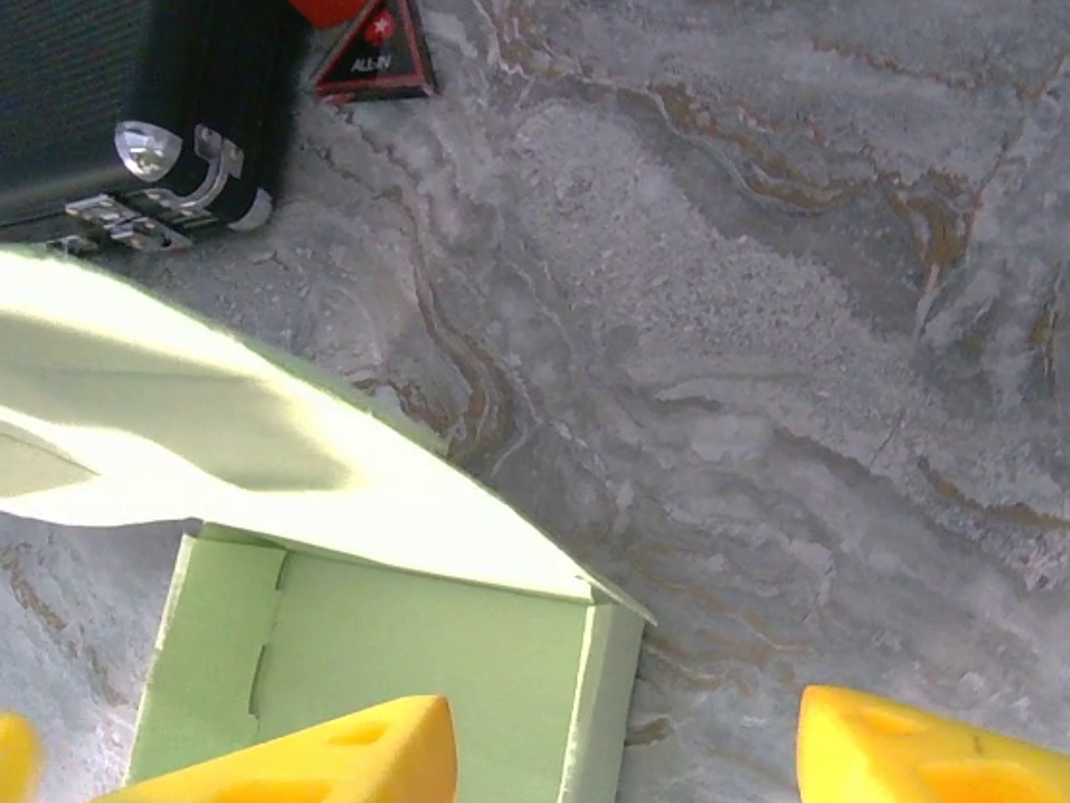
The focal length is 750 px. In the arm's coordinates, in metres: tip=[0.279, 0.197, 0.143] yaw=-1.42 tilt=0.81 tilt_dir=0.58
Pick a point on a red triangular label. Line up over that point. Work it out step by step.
Red triangular label: at (376, 49)
Going straight down, the gripper lands at: (809, 685)
Error right in the picture ≈ -0.155 m
Error up in the picture ≈ 0.254 m
Picture right, in the arm's axes = (cos(yaw), sin(yaw)) = (cos(-1.42), sin(-1.42)) = (0.150, -0.989)
Picture up, in the arm's axes = (-sin(yaw), cos(yaw)) = (0.989, 0.150)
Move = error right · picture right + error up · picture up = -0.155 · (0.150, -0.989) + 0.254 · (0.989, 0.150) = (0.228, 0.191) m
Goal = tip + move = (0.279, 0.197) + (0.228, 0.191) = (0.507, 0.388) m
Distance to move = √(0.228² + 0.191²) = 0.297 m
Lined up before the move (within 0.02 m)? 0.297 ≥ 0.02, so no
